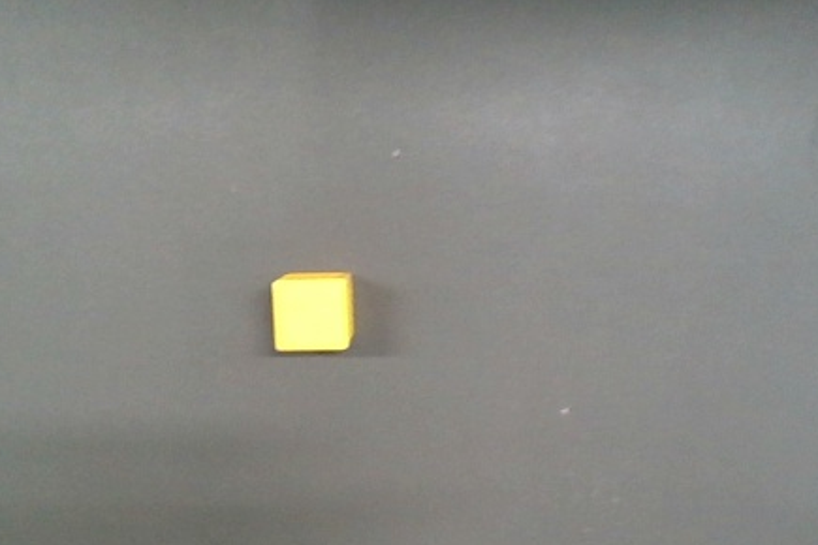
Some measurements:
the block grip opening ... 5.5 centimetres
